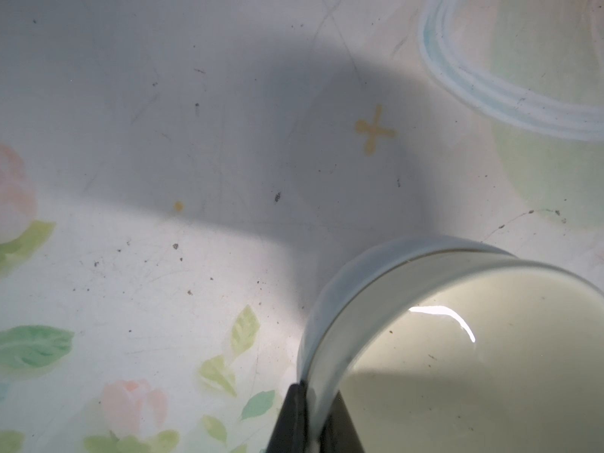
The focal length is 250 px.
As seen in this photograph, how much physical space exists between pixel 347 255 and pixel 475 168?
0.09 meters

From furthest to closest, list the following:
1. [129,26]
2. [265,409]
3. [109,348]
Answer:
[265,409], [109,348], [129,26]

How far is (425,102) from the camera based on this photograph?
141 mm

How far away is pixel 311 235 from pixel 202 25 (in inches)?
4.23

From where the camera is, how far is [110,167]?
0.430 ft

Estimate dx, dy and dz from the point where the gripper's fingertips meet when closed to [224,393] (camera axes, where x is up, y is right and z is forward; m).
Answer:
(-0.046, -0.055, 0.071)

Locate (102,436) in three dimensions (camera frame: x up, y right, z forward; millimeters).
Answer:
(-124, -126, 159)

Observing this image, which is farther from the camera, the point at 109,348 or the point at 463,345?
the point at 109,348

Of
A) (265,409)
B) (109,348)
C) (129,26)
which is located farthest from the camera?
(265,409)

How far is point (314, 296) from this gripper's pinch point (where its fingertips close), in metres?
0.07

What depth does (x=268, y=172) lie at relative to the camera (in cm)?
13.9

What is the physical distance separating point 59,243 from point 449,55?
0.732 feet

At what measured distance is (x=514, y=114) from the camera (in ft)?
0.48

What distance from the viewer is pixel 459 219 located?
0.16 m

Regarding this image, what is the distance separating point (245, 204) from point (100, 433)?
0.17 metres

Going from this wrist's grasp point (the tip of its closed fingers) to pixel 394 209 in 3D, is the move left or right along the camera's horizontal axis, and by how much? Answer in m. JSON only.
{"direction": "right", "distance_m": 0.051}

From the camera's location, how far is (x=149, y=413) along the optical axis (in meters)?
0.16

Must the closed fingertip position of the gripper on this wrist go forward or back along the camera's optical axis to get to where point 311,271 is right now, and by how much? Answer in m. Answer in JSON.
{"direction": "forward", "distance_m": 0.061}

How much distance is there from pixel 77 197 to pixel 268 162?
0.10 metres

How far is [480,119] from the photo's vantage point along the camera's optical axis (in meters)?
0.15

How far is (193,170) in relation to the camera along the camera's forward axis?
13.5 centimetres

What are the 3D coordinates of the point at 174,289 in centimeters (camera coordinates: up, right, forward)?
(-3.4, -7.2, 14.7)

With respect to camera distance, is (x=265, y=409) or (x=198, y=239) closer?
(x=198, y=239)

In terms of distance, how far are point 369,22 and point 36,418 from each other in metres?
0.28

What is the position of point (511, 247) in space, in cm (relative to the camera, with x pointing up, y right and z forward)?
(-1.3, 14.2, 16.5)

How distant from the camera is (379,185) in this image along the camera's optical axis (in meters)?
0.15
